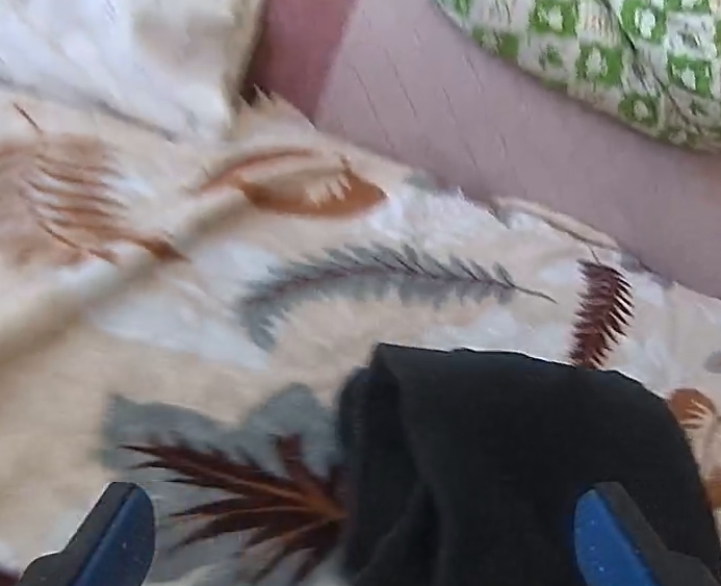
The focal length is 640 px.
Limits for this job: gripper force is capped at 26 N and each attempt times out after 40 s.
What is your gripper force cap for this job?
26 N
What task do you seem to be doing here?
You seem to be handling a black cloth item on a bed or similar soft surface, perhaps to fold it or pick it up.
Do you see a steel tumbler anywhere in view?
No, there isn't one.
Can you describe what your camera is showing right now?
A black piece of folded fabric lies on a cream blanket with brown and grey leaf patterns, with two blue-and-black gripper fingers at the bottom edge and a green-and-white patterned fabric at the top right.
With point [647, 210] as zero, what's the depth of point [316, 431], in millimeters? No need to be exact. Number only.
-323
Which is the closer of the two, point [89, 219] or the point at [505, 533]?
point at [505, 533]
